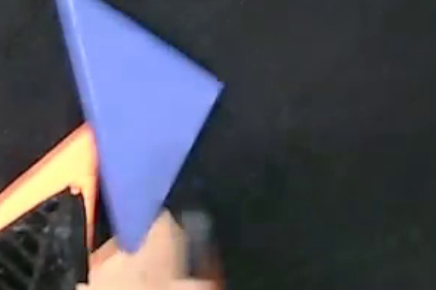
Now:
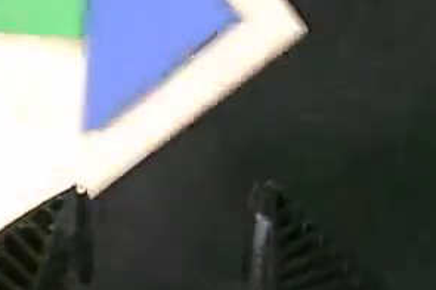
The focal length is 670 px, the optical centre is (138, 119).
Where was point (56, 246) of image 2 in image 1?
on the gripper
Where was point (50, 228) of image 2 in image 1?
on the gripper
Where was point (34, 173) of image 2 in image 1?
out of view
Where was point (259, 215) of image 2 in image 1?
on the gripper
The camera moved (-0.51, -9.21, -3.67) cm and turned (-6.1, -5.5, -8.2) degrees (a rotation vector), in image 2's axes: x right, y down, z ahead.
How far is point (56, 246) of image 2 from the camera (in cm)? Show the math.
Match in image 1: it moves with the camera, so can't triangulate
Depth ~ 11.2 cm
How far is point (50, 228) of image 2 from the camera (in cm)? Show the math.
Match in image 1: it moves with the camera, so can't triangulate
Depth ~ 11.7 cm
